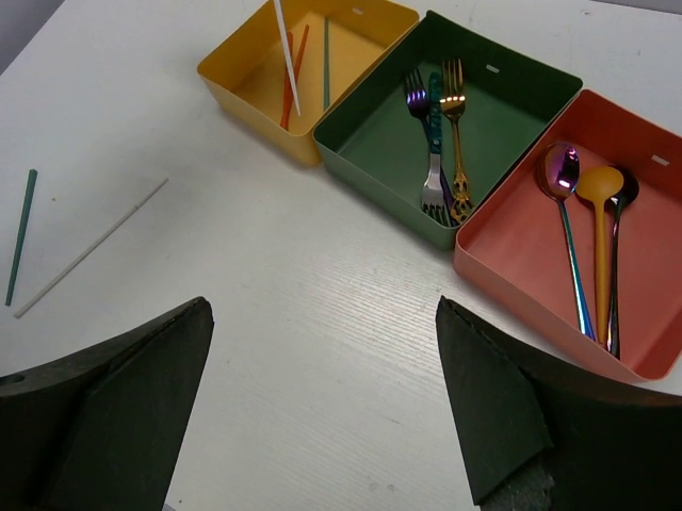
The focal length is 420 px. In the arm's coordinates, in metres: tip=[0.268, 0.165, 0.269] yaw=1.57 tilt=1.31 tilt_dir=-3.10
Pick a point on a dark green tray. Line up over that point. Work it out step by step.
Dark green tray: pixel (373, 138)
Going straight down, the gripper lands at: (384, 393)
Gap right in the image ≈ -0.001 m
Gap up in the image ≈ 0.278 m
Image right, in the arm's axes = (cos(yaw), sin(yaw)) = (cos(1.57), sin(1.57)) = (0.001, 1.000)
Image up, in the arm's axes = (-sin(yaw), cos(yaw)) = (-1.000, 0.001)
Move = gap right * image right + gap up * image up = -0.001 * (0.001, 1.000) + 0.278 * (-1.000, 0.001) = (-0.278, -0.001) m
Target = tip + move = (0.268, 0.165) + (-0.278, -0.001) = (-0.010, 0.164) m
Distance to move = sqrt((-0.278)^2 + (-0.001)^2) = 0.278 m
Lined up already (within 0.02 m)? 0.278 >= 0.02, so no
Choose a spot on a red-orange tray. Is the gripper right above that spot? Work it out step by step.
Red-orange tray: pixel (512, 250)
Going straight down, the gripper lands at: (384, 393)
Gap right in the image ≈ 0.129 m
Gap up in the image ≈ 0.129 m
Image right, in the arm's axes = (cos(yaw), sin(yaw)) = (cos(1.57), sin(1.57)) = (0.001, 1.000)
Image up, in the arm's axes = (-sin(yaw), cos(yaw)) = (-1.000, 0.001)
Move = gap right * image right + gap up * image up = 0.129 * (0.001, 1.000) + 0.129 * (-1.000, 0.001) = (-0.129, 0.129) m
Target = tip + move = (0.268, 0.165) + (-0.129, 0.129) = (0.139, 0.294) m
Distance to move = sqrt((-0.129)^2 + 0.129^2) = 0.182 m
Lined up (within 0.02 m)? 0.182 >= 0.02, so no
